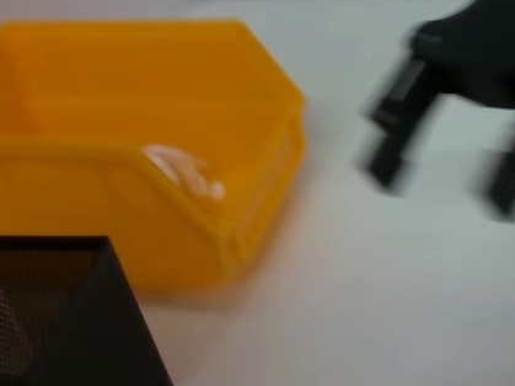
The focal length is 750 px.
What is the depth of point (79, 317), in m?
0.288
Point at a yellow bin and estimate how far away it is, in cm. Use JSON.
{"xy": [70, 97], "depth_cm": 51.6}
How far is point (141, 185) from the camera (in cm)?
36.9
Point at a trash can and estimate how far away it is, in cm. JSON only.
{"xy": [59, 328], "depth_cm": 27.7}
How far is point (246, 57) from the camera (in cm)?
46.8
